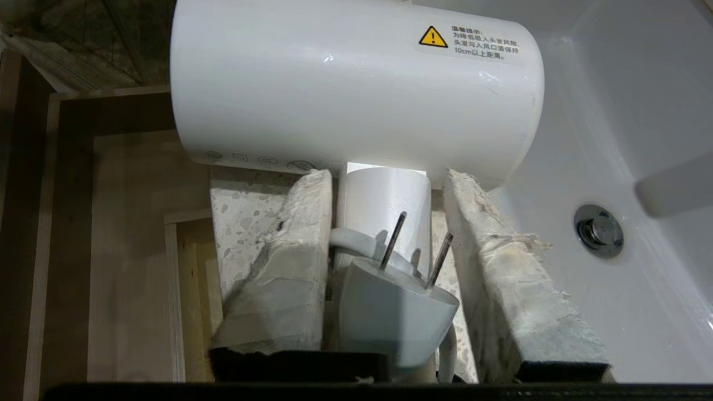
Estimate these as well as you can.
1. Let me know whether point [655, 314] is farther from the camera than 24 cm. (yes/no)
Yes
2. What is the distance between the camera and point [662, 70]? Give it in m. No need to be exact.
Point [662, 70] sits about 0.34 m away.
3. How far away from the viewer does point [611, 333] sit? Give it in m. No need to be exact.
0.31 m from the camera.
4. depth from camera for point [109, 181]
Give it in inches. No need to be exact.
27 in or so.
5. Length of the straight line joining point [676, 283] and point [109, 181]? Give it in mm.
Somewhere around 865 mm.
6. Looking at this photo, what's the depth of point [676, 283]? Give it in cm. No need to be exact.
Its depth is about 33 cm.
